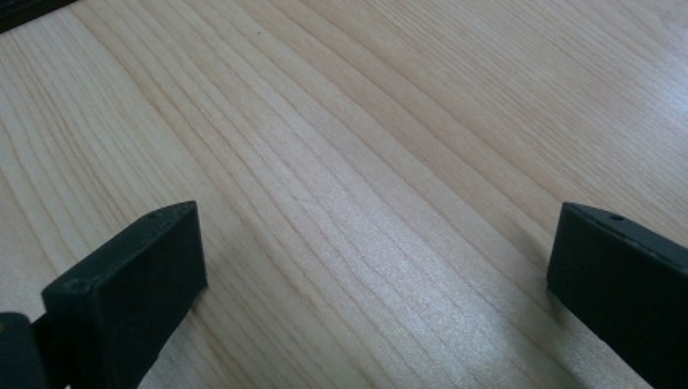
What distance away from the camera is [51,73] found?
0.421 feet

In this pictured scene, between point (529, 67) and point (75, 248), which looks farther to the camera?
point (529, 67)

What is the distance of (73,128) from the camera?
0.117 m

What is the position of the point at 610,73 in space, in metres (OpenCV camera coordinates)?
(0.099, -0.045, 0.128)

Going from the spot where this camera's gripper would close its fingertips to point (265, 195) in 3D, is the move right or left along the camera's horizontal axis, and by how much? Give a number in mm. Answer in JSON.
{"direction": "left", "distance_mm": 32}

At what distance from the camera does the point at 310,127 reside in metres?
0.117

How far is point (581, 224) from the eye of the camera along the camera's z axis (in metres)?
0.074

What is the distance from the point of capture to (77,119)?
11.9 centimetres

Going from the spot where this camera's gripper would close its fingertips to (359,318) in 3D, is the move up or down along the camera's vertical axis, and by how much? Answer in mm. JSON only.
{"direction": "down", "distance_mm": 23}

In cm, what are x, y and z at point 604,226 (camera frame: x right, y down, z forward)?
(5.2, 0.6, 6.9)

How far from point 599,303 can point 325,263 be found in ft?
0.205

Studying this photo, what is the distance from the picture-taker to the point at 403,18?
14.1 centimetres

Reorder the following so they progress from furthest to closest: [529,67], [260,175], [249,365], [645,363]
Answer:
[529,67]
[260,175]
[249,365]
[645,363]

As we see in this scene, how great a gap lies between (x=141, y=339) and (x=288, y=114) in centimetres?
8.0

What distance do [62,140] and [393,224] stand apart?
0.364ft

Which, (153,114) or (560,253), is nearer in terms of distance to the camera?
(560,253)

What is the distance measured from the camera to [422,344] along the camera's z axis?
8.7 centimetres

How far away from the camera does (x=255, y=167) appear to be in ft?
0.362

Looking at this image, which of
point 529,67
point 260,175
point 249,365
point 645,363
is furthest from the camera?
point 529,67

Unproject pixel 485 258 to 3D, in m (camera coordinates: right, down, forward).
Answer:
(0.040, 0.017, 0.097)

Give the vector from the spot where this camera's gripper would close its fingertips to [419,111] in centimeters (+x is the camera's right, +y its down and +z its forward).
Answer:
(1.7, -3.7, 0.8)

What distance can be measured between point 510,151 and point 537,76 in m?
0.037

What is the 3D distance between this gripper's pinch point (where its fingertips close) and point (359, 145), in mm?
25

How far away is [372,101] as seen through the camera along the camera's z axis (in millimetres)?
122

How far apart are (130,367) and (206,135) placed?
0.075 metres

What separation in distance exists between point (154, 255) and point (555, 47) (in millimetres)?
152
